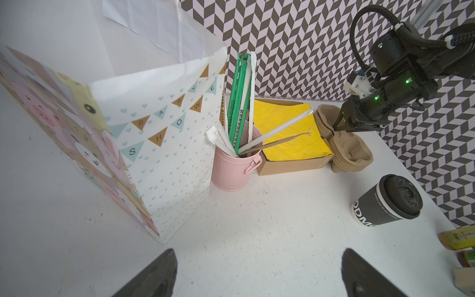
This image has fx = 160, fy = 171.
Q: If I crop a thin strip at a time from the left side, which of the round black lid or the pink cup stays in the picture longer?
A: the round black lid
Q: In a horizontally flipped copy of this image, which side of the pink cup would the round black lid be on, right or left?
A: left
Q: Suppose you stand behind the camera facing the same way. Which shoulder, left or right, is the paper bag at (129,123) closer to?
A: left
